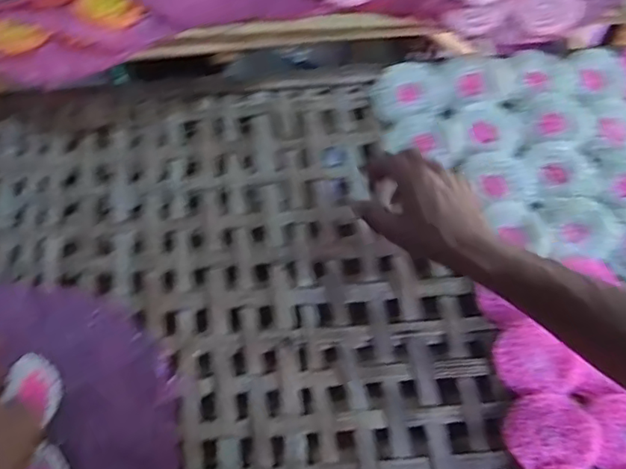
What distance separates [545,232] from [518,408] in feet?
0.603

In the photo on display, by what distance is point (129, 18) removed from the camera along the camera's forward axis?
649 millimetres

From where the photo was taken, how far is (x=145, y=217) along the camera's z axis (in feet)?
2.074

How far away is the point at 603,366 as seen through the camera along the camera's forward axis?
0.473 metres

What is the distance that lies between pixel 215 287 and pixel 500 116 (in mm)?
377

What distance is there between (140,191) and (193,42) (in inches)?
7.18

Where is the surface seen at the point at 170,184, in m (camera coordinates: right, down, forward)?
(-0.164, -0.058, 0.651)

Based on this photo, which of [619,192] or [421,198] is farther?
[619,192]

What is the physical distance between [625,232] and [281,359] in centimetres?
37.6

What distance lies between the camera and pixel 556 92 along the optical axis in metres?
0.691

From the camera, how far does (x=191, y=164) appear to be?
660mm

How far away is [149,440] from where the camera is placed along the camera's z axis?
0.528m

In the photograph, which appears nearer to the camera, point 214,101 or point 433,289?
point 433,289

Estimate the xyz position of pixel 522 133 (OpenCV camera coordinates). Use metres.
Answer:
(0.231, -0.112, 0.671)

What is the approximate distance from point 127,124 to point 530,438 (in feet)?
1.830

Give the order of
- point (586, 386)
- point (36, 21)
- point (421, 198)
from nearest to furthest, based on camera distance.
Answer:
1. point (421, 198)
2. point (586, 386)
3. point (36, 21)

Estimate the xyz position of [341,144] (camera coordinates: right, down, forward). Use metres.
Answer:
(0.031, -0.104, 0.676)

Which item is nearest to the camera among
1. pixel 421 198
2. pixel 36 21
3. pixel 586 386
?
pixel 421 198

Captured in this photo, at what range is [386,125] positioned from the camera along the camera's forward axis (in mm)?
692

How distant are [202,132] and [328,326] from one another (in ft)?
0.905

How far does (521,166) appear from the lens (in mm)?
652

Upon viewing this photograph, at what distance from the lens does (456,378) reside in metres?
0.569
